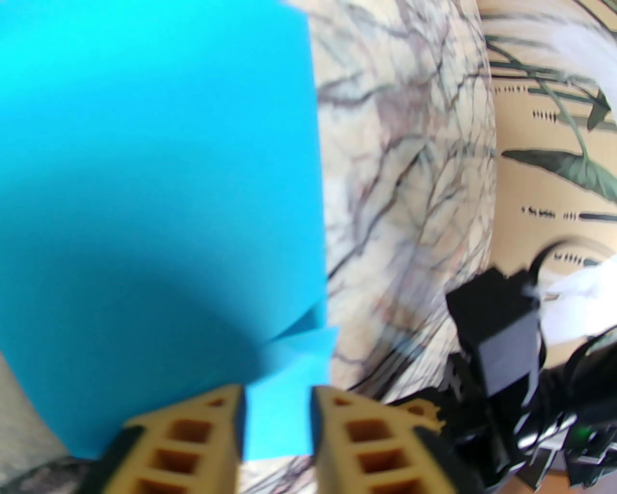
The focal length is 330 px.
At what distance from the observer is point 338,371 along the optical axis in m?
0.140

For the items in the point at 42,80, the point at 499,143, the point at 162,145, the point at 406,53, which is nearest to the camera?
the point at 42,80

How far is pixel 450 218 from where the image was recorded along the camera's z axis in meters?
0.234

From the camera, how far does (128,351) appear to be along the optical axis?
6.4cm

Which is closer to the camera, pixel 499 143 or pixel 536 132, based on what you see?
pixel 536 132

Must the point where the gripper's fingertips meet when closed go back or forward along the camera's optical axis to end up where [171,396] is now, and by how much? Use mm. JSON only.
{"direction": "back", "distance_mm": 18}

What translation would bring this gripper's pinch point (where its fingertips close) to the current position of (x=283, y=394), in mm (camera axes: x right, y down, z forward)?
(6, 11, 15)

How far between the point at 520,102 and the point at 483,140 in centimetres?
24.3

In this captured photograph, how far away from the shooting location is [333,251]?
0.385 feet

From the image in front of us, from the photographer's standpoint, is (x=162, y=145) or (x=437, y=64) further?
(x=437, y=64)

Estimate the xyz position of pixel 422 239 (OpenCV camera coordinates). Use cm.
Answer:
(8.9, 0.1, 18.7)

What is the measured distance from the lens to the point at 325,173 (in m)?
0.107

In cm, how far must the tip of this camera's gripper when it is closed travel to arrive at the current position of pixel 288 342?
1.8

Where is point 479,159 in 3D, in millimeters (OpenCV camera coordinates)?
(237, -92, 316)

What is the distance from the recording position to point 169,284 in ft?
0.230

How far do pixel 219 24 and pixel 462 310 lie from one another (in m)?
0.134

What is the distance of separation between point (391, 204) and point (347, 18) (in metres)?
0.088

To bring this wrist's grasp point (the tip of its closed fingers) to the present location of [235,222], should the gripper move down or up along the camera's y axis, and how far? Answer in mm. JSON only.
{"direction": "up", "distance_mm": 50}

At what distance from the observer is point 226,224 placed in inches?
3.11

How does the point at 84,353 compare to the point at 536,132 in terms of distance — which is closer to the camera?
the point at 84,353

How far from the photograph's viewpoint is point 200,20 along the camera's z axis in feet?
0.202

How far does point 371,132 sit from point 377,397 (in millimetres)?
167

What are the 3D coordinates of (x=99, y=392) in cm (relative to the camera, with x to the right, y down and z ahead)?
(-4.2, 3.6, 5.9)

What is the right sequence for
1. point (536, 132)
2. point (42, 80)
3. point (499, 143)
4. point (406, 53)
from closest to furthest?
point (42, 80) → point (406, 53) → point (536, 132) → point (499, 143)

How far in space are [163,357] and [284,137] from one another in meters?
0.066

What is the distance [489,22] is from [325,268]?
2.081ft

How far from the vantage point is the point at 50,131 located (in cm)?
4.5
